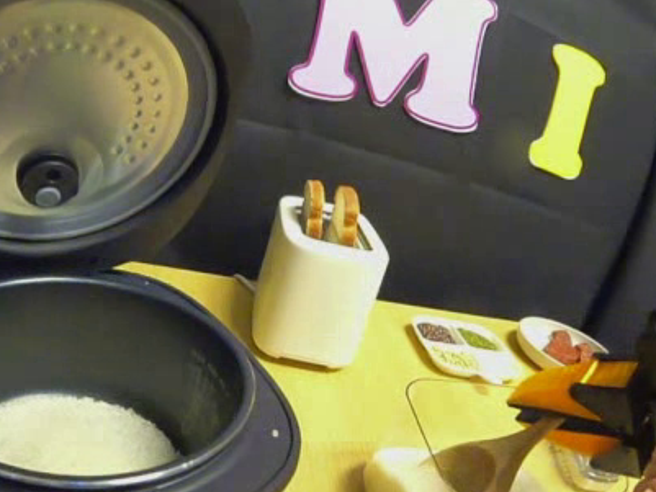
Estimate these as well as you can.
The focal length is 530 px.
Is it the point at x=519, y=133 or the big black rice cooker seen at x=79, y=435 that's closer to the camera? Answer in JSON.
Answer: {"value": "big black rice cooker seen at x=79, y=435"}
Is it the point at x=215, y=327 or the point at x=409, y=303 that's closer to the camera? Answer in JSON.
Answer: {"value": "point at x=215, y=327"}
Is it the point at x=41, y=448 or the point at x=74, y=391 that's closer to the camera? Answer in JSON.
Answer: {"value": "point at x=41, y=448"}
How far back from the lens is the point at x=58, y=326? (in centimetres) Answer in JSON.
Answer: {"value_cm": 33.9}
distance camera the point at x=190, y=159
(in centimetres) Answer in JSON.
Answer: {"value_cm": 35.5}
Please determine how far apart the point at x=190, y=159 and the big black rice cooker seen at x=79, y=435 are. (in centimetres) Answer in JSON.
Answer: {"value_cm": 24.2}
